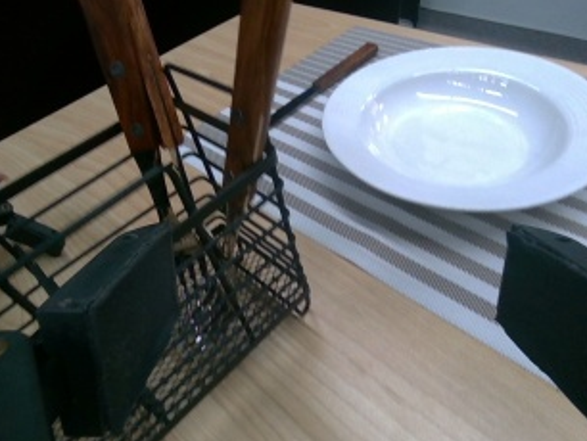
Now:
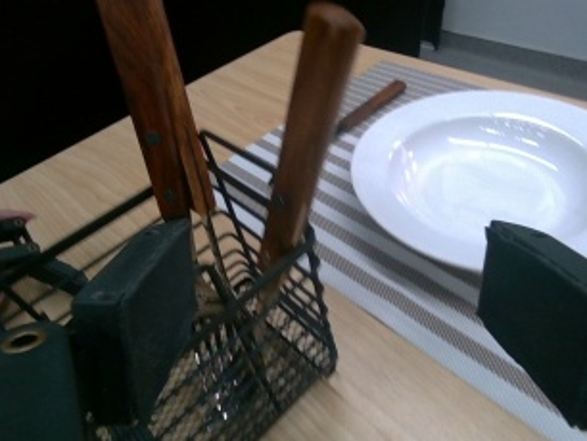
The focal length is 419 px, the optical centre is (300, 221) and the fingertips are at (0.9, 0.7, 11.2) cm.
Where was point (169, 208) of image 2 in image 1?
[138, 142]
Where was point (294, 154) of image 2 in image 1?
[247, 60]
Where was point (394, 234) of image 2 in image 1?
[364, 180]
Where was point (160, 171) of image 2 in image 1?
[126, 105]
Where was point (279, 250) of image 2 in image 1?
[240, 167]
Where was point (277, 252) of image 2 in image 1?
[239, 168]
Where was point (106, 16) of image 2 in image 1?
out of view
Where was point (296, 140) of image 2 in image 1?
[247, 47]
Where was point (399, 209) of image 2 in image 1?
[370, 158]
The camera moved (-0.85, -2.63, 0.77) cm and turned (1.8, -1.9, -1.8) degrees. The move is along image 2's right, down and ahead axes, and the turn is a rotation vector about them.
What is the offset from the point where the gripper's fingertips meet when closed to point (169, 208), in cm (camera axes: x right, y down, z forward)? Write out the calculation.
Match in image 1: (138, 142)
Lens distortion: small
With the camera's turn undone = (138, 142) rotated by (-1.8, 1.9, 1.8) degrees = (157, 152)
Parallax in y = 152 − 208 = -56 px
Pixels from centre = 152 − 221 = -69 px
Depth = (focal length × move down − pixels from centre × move ahead) ÷ parallax = (419 × (-2.63) − (-69) × 0.77) ÷ (-56) = (-1101.97 − (-53.13)) ÷ (-56) = -1048.84 ÷ (-56) = 18.7 cm
Right of the camera = (x − centre x) × depth ÷ focal length = (169 − 300) × 18.7 ÷ 419 = -5.8 cm
Down from the camera = (y − centre y) × depth ÷ focal length = (208 − 221) × 18.7 ÷ 419 = -0.6 cm
Offset = (right, down, depth) − fingertips = (-5.8, -0.6, 18.7) − (0.9, 0.7, 11.2) = (-6.7, -1.3, 7.5) cm
Would the fingertips close on that exact spot? no
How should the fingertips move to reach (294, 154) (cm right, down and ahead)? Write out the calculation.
Match in image 1: (247, 60)
Lens distortion: small
With the camera's turn undone = (247, 60) rotated by (-1.8, 1.9, 1.8) degrees = (266, 74)
Parallax in y = 74 − 154 = -80 px
Pixels from centre = 74 − 221 = -147 px
Depth = (focal length × move down − pixels from centre × move ahead) ÷ parallax = (419 × (-2.63) − (-147) × 0.77) ÷ (-80) = (-1101.97 − (-113.19)) ÷ (-80) = -988.78 ÷ (-80) = 12.4 cm
Right of the camera = (x − centre x) × depth ÷ focal length = (294 − 300) × 12.4 ÷ 419 = -0.2 cm
Down from the camera = (y − centre y) × depth ÷ focal length = (154 − 221) × 12.4 ÷ 419 = -2.0 cm
Offset = (right, down, depth) − fingertips = (-0.2, -2.0, 12.4) − (0.9, 0.7, 11.2) = (-1.1, -2.7, 1.2) cm
Would the fingertips close on that exact spot? no
